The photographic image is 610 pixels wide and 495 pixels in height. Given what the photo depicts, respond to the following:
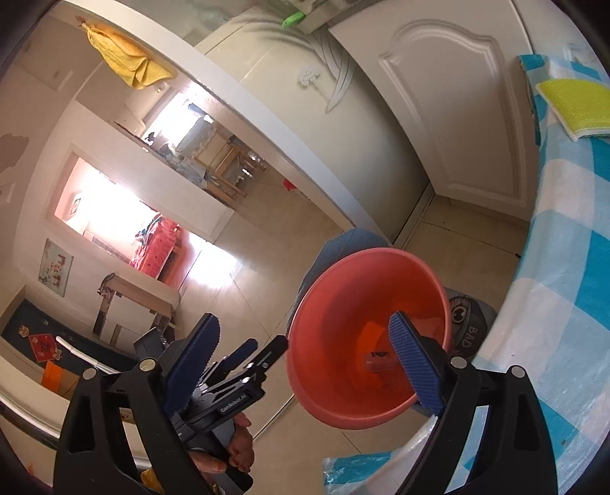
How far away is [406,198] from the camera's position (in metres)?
0.781

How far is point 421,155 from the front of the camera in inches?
23.75

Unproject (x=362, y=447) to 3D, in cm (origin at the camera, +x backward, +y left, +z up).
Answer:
(-55.5, -18.4, -64.5)

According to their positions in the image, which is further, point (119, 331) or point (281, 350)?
point (119, 331)

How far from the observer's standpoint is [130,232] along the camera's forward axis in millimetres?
3440

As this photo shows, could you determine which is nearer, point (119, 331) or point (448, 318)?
point (448, 318)

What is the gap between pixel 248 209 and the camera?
2192 millimetres

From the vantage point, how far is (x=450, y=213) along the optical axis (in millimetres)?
742

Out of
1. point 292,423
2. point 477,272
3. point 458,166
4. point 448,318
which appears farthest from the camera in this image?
point 292,423

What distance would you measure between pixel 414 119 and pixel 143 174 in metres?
2.305

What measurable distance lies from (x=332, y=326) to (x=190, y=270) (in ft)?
8.786

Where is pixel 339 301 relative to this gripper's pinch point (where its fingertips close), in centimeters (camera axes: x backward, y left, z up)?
(-23.3, -5.0, -4.1)

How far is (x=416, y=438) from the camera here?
0.103 metres

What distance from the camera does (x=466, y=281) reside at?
0.610 meters

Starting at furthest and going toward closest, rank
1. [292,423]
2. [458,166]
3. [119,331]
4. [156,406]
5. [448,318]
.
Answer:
[119,331], [292,423], [458,166], [448,318], [156,406]

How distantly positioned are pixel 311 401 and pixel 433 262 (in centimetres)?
66.2

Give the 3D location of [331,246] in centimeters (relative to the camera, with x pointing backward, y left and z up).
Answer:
(-39.8, -4.3, 1.0)

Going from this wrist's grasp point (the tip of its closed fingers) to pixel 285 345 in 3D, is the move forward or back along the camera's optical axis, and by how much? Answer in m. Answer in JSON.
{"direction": "forward", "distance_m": 0.092}

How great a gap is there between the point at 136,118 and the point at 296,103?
4238 millimetres

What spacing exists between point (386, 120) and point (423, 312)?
1.864ft

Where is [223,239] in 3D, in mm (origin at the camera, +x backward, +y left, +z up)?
(-2280, 848, 127)

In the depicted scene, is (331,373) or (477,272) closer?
(331,373)

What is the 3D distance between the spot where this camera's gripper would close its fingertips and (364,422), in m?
0.164

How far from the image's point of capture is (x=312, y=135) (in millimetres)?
532

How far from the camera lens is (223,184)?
2358 mm

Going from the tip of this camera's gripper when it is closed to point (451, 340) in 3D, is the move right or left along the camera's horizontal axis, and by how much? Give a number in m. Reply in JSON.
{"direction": "right", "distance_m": 0.136}

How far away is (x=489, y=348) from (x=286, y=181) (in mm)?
1366
